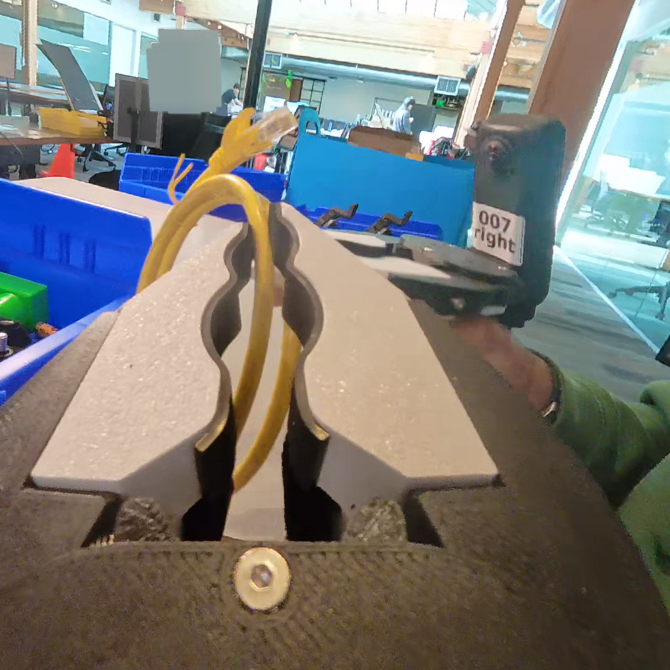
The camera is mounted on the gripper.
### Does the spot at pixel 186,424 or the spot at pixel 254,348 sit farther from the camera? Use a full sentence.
Measured from the camera, the farther of the spot at pixel 186,424 and the spot at pixel 254,348 is the spot at pixel 254,348.

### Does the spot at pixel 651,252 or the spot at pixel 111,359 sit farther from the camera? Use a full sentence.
Measured from the camera, the farther of the spot at pixel 651,252 and the spot at pixel 111,359 is the spot at pixel 651,252.

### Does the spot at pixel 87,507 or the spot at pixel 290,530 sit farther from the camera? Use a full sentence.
Measured from the camera, the farther of the spot at pixel 87,507 and the spot at pixel 290,530 is the spot at pixel 290,530.

